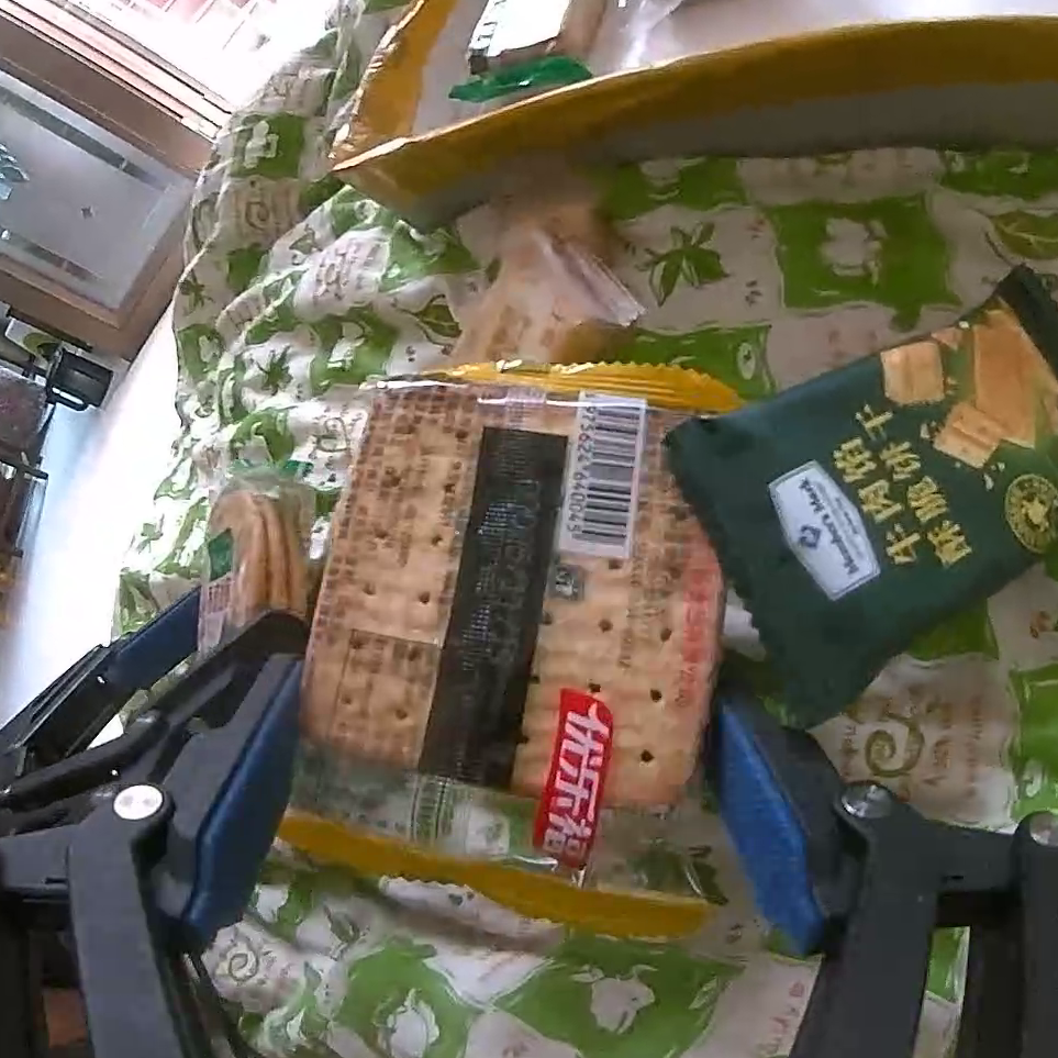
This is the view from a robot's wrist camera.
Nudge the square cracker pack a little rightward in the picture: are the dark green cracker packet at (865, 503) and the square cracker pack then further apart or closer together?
closer together
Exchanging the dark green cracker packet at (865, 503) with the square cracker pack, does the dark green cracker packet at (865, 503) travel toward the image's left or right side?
left
